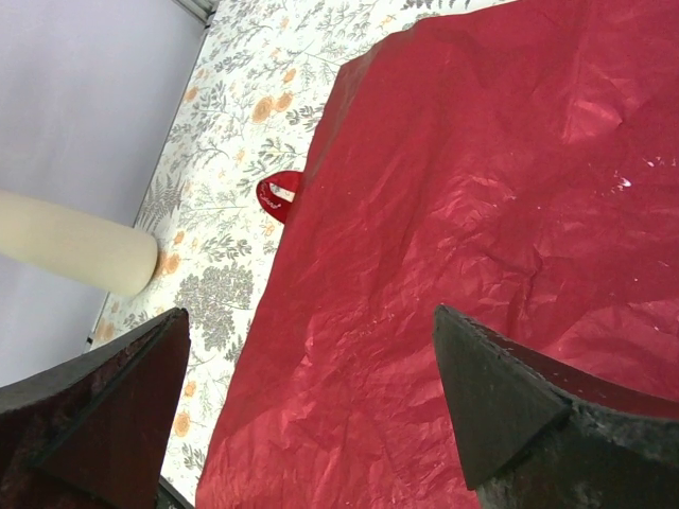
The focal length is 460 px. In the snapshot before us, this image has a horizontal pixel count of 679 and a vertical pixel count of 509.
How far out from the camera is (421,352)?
35.0 centimetres

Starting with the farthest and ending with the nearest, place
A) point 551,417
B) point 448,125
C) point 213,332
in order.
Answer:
point 213,332 → point 448,125 → point 551,417

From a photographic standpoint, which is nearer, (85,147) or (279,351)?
(279,351)

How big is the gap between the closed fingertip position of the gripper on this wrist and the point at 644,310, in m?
0.223

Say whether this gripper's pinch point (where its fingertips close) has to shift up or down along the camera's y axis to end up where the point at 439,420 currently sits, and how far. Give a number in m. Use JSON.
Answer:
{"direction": "down", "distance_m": 0.097}

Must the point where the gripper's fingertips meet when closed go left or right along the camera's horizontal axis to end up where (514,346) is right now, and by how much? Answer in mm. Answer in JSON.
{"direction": "right", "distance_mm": 48}

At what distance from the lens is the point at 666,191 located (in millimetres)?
286

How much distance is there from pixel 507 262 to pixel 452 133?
0.391ft

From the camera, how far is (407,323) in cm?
36.6

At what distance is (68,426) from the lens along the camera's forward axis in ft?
0.240

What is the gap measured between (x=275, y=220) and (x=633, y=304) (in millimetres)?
347

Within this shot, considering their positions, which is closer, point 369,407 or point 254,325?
point 369,407

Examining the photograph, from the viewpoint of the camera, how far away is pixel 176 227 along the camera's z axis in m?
0.647

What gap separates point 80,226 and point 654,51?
60.6 centimetres

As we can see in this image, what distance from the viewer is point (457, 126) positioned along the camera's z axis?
378 mm

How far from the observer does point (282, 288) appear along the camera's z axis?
18.40 inches

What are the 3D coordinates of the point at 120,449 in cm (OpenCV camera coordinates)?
(-4.6, 4.1, 9.2)

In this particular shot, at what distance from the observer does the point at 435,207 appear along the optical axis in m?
0.374

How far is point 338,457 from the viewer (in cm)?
36.6

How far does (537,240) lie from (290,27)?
47.3 centimetres

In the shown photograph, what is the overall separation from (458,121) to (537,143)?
66 millimetres

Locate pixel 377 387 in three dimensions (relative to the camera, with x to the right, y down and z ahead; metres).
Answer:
(0.030, 0.105, 0.364)

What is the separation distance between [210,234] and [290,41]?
280 millimetres

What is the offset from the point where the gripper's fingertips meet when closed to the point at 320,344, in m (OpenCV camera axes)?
(-0.008, 0.061, 0.264)

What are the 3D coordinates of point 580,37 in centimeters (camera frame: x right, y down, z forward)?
(17.3, -15.6, 33.8)

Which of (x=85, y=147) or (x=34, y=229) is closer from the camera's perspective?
(x=34, y=229)

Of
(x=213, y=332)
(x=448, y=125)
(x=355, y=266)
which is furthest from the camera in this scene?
(x=213, y=332)
